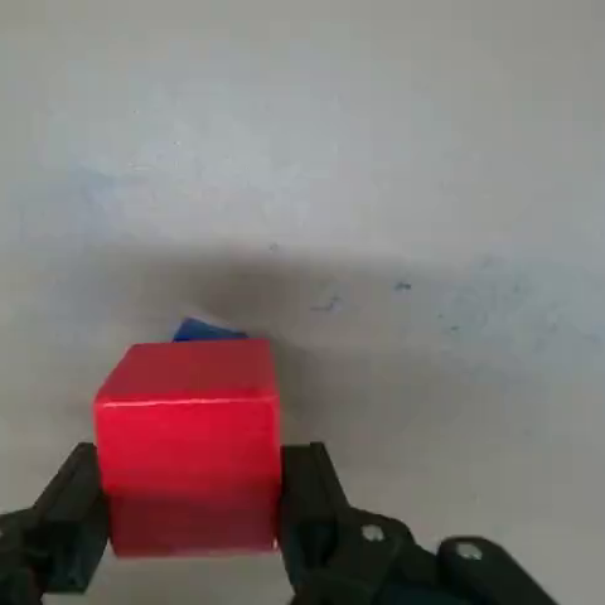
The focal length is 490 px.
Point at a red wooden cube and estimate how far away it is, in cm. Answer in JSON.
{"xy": [189, 443], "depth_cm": 11.6}
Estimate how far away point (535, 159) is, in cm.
21.5
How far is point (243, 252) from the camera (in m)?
0.224
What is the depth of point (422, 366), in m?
0.232
